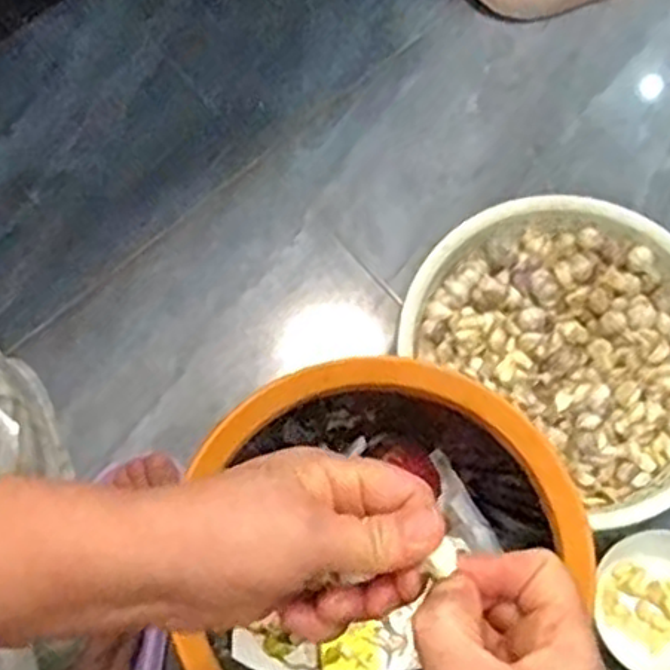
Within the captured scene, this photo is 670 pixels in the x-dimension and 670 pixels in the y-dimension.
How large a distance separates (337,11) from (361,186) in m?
0.209

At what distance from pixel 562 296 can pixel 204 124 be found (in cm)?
40.6

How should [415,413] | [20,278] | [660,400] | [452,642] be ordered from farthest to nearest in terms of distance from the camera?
[20,278] → [660,400] → [415,413] → [452,642]

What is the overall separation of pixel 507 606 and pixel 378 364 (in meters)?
0.259

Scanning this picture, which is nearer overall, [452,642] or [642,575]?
[452,642]

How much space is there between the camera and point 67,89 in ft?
3.069

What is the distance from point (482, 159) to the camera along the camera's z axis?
0.942 meters

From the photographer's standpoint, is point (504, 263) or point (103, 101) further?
point (103, 101)

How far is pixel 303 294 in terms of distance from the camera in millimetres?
890

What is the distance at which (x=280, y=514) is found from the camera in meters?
0.328

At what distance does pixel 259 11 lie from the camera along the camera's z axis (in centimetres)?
98.7

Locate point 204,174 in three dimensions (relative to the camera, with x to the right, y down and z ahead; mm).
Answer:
(-133, -162, 915)

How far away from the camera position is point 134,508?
0.329 metres

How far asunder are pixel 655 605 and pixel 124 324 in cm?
55.5

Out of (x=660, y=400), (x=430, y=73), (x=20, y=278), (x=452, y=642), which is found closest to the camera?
(x=452, y=642)

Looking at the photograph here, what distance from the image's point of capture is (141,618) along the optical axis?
1.100 ft

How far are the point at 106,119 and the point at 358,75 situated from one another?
0.268 metres

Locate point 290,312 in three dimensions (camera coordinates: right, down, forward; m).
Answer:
(-0.044, -0.022, 0.887)

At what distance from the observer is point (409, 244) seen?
91.0 cm

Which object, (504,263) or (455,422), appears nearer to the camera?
(455,422)

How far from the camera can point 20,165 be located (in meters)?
0.909

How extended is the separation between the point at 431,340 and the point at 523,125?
29.5 centimetres

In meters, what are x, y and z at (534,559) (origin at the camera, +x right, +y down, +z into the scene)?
(0.076, 0.086, 0.339)
